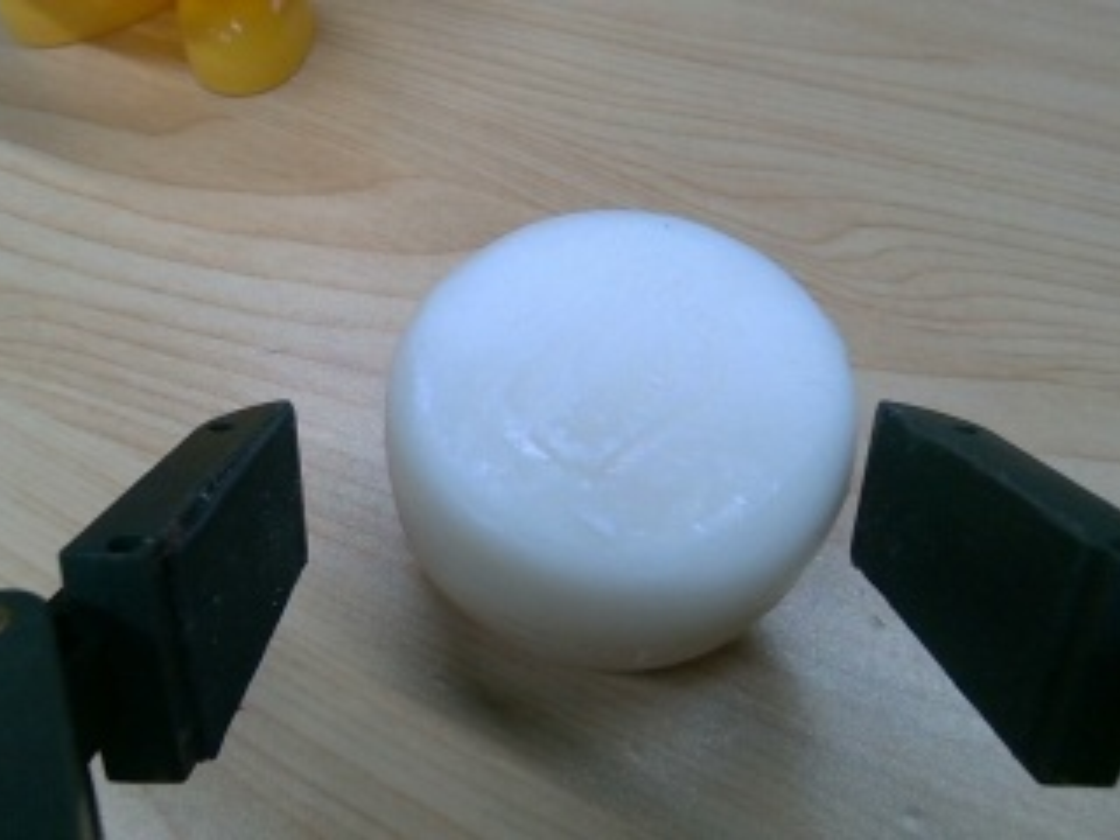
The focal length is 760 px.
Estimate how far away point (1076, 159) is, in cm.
17.4
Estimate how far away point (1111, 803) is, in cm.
9.8
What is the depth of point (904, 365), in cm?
14.4
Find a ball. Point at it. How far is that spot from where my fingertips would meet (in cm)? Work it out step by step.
Where the fingertips would meet: at (576, 478), depth ≈ 11.2 cm
Ball: at (621, 509), depth ≈ 9.0 cm
Forward = object depth - fingertip depth = 9.0 - 11.2 = -2.2 cm
Right of the fingertips ≈ 0.4 cm
Down from the fingertips ≈ 0.2 cm
Total distance = √(forward² + right² + down²) = √((-2.2)² + 0.4² + 0.2²) = 2.2 cm
